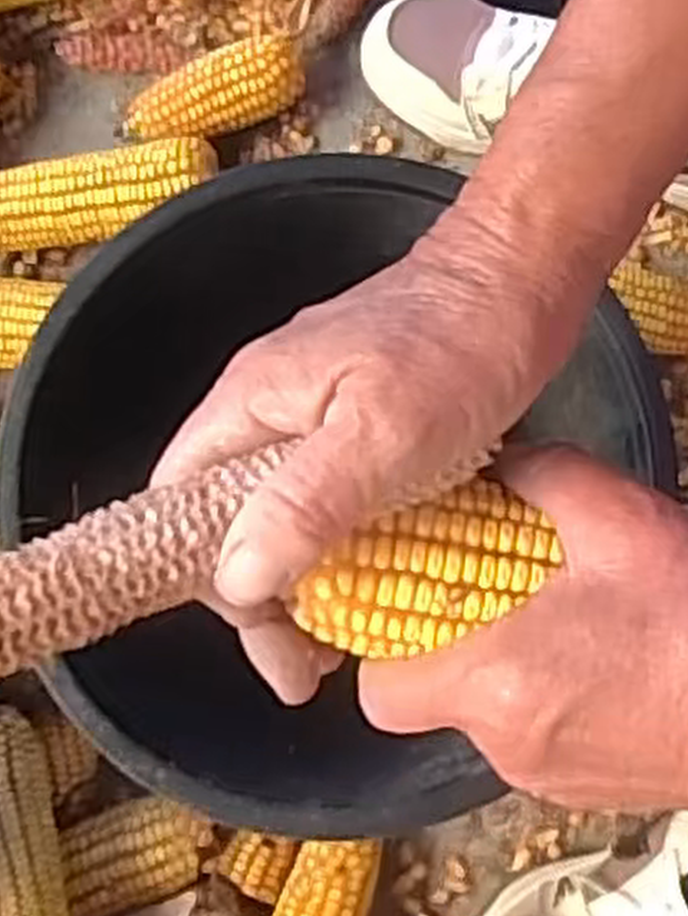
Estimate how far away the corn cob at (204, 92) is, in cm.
64.6
